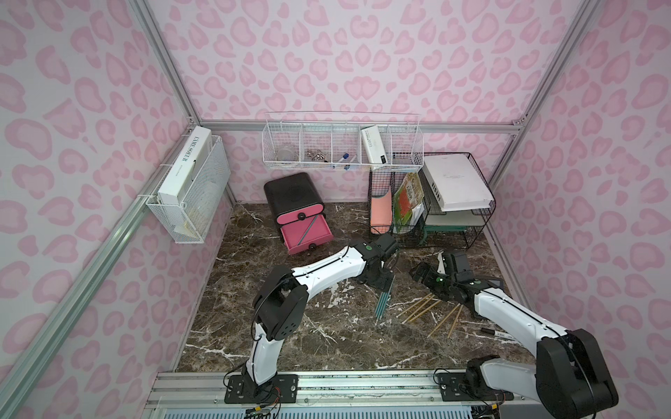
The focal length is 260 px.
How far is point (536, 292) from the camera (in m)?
0.945
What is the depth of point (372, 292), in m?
0.943
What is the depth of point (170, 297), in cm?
84.6
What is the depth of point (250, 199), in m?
1.268
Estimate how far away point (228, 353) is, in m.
0.819
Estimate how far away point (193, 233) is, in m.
0.784
